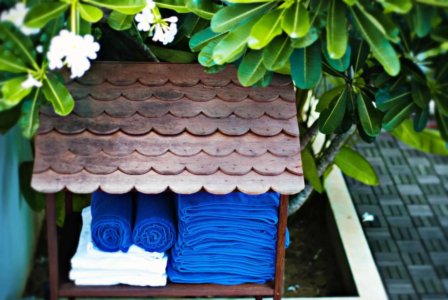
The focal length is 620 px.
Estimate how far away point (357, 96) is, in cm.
231.4
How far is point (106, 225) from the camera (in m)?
2.187
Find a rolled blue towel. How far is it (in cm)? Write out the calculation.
Position in the image: (155, 222)
Edge pixels: (154, 251), (155, 193)
Size in pixels = √((155 − 154)² + (251 − 193)²) = 58 px
Physical size ≈ 20.6 cm
Depth = focal length × physical size / size in pixels = 620 × 20.6 / 58 = 220.2 cm
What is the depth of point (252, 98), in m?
2.164
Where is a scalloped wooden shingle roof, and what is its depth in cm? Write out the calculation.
Position in the image: (170, 132)
Edge pixels: (36, 136), (298, 132)
Size in pixels = √((298 − 36)² + (136 − 132)²) = 262 px
Physical size ≈ 87.5 cm
Depth = focal length × physical size / size in pixels = 620 × 87.5 / 262 = 207.1 cm
